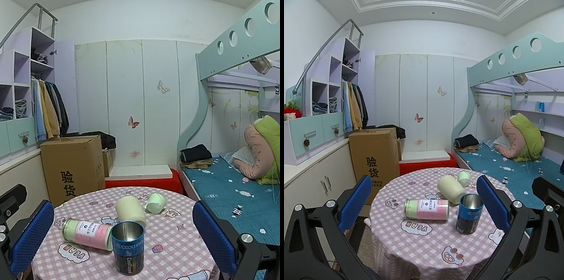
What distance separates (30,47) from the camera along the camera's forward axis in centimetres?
119.0

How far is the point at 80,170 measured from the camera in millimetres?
1245

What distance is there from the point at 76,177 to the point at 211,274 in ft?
3.86

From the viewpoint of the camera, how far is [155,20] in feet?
5.65

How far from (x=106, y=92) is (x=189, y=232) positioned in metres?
1.70

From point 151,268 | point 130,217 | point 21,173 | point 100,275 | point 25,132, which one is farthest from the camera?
point 25,132

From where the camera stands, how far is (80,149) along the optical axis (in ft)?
3.96

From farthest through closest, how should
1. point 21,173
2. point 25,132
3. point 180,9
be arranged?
point 180,9
point 25,132
point 21,173

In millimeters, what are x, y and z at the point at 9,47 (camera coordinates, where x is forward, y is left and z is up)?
(1177, 1258, 972)

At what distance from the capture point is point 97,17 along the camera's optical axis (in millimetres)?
1691

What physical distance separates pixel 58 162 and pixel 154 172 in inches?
37.54

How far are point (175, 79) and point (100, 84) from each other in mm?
833

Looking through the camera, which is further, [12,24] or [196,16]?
[196,16]

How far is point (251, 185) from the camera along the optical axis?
122.9 centimetres

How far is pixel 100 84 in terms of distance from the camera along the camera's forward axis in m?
1.84

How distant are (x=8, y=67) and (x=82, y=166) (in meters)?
1.02

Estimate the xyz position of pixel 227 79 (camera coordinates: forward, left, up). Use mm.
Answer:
(1778, -1037, 715)

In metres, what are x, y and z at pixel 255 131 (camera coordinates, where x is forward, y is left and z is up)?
(1.430, -1.133, 0.108)

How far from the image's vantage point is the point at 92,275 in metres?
0.28

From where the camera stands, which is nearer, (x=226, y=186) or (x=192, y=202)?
(x=192, y=202)

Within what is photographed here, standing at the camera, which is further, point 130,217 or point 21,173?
point 21,173

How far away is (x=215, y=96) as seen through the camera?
6.095ft

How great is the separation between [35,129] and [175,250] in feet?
4.72
